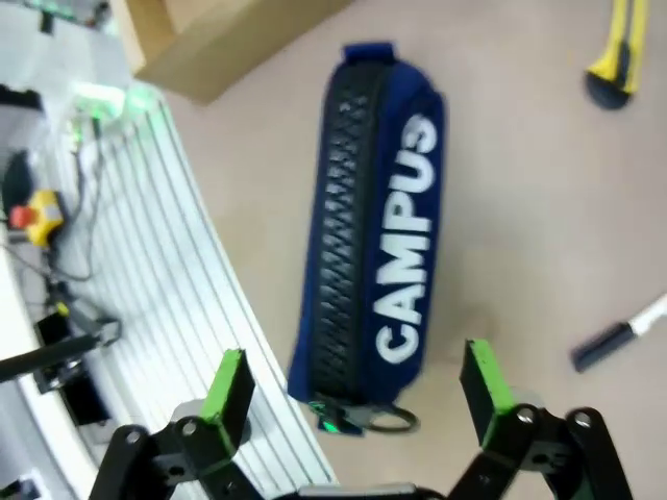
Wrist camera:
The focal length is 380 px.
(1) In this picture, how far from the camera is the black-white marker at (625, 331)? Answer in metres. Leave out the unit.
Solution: 0.198
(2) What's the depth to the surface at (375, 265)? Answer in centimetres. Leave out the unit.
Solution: 18.4
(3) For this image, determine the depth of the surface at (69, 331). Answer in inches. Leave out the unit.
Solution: 22.6
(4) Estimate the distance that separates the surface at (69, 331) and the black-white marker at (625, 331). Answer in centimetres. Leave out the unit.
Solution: 78.7
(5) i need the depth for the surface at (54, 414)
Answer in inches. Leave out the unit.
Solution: 20.2
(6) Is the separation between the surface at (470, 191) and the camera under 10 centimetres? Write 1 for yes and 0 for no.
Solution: 0
